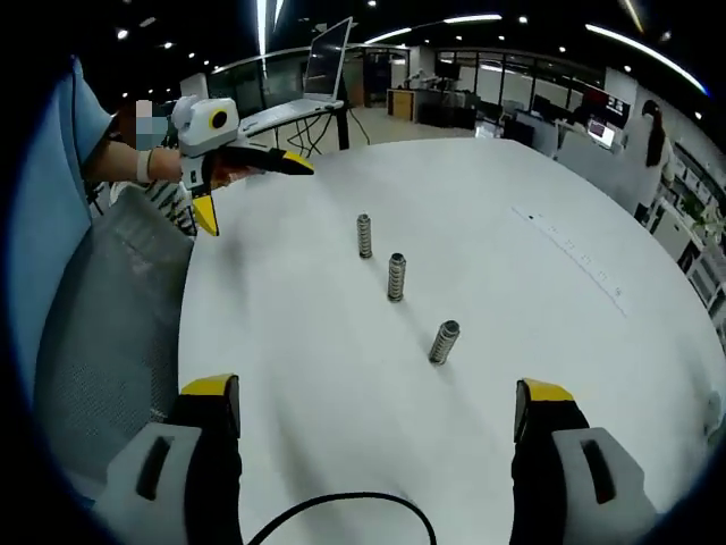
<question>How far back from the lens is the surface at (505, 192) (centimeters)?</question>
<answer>43.6 cm.</answer>
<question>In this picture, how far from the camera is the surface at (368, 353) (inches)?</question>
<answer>8.4 in.</answer>
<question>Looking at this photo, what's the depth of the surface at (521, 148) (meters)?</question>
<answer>0.741 m.</answer>
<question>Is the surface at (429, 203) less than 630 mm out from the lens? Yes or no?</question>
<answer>Yes.</answer>
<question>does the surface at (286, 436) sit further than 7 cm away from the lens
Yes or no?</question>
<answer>Yes.</answer>
